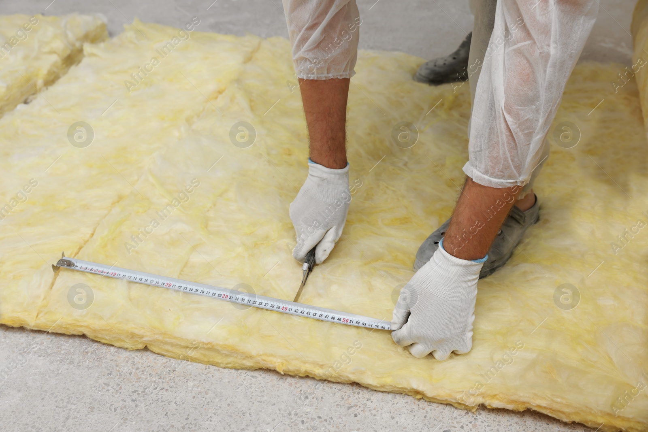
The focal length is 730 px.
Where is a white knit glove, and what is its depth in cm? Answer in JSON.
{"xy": [438, 307], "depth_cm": 99.1}
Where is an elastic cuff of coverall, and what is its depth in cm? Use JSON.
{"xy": [490, 179], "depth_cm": 91.3}
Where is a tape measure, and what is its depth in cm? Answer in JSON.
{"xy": [225, 294], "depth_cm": 106.4}
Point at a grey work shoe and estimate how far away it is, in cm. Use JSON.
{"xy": [498, 244], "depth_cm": 113.8}
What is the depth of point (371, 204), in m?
1.238
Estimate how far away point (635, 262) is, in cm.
112.0
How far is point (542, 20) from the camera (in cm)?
81.9
